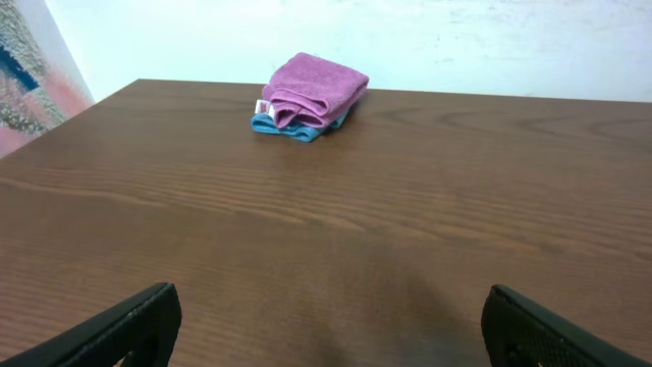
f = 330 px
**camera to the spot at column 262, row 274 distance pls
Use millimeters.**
292 millimeters

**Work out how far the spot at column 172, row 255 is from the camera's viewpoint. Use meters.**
0.31 meters

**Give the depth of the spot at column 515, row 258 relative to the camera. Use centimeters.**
29 centimeters

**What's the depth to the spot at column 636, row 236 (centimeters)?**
31 centimeters

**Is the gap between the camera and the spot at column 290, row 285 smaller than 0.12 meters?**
No

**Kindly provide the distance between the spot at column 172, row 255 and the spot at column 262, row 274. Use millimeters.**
93 millimeters

